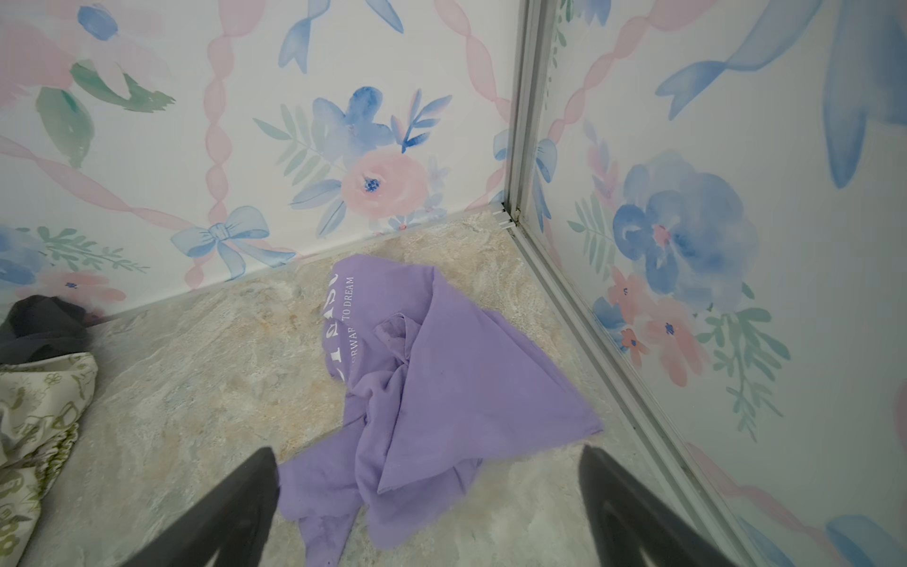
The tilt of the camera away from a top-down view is 39 degrees.
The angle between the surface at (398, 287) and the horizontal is 16 degrees.
